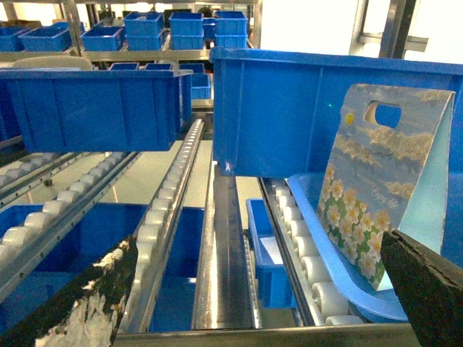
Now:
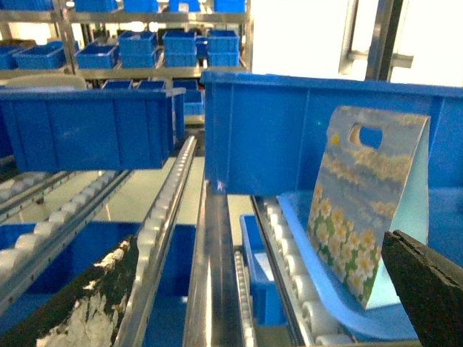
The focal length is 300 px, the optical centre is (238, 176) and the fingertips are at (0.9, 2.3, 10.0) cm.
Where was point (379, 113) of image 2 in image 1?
[398, 89]
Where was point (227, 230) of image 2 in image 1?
[235, 210]
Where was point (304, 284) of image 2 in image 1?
[314, 265]
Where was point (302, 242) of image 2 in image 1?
[312, 224]
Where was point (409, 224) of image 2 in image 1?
[427, 205]
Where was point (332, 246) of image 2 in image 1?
[343, 228]
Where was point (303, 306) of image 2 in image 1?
[313, 287]
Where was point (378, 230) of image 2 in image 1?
[393, 211]
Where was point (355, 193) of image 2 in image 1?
[370, 174]
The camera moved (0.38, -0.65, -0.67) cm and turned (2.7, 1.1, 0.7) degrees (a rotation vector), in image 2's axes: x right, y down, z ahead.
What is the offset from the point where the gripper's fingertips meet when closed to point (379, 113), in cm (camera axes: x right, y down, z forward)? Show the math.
Match in image 1: (398, 89)
Lens distortion: small
Corrected for the turn = (398, 89) rotated by (-2.7, -1.1, -0.7) degrees = (388, 103)
Shift in y = 103 - 113 = -10 px
Pixels from centre = 103 - 176 = -73 px
Depth = (focal length * move down - pixels from centre * move ahead) / shift = (300 * (-0.65) - (-73) * (-0.67)) / (-10) = (-195 - 48.91) / (-10) = -243.91 / (-10) = 24.4 cm
Right of the camera = (x - centre x) * depth / focal length = (379 - 238) * 24.4 / 300 = 11.5 cm
Down from the camera = (y - centre y) * depth / focal length = (113 - 176) * 24.4 / 300 = -5.1 cm
From the fingertips = (right, down, depth) - fingertips = (11.5, -5.1, 24.4) - (0.9, 2.3, 10.0) = (10.6, -7.4, 14.4) cm
Would the fingertips close on that exact spot? no
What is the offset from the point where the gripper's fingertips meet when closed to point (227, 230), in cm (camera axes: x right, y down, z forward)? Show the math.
Match in image 1: (235, 210)
Lens distortion: small
Corrected for the turn = (235, 210) rotated by (-2.7, -1.1, -0.7) degrees = (230, 224)
Shift in y = 224 - 230 = -6 px, too small to triangulate
Estimated depth ~ 36.0 cm
Right of the camera = (x - centre x) * depth / focal length = (227 - 238) * 36.0 / 300 = -1.3 cm
Down from the camera = (y - centre y) * depth / focal length = (230 - 176) * 36.0 / 300 = 6.5 cm
From the fingertips = (right, down, depth) - fingertips = (-1.3, 6.5, 36.0) - (0.9, 2.3, 10.0) = (-2.2, 4.2, 26.0) cm
Would the fingertips close on that exact spot? no
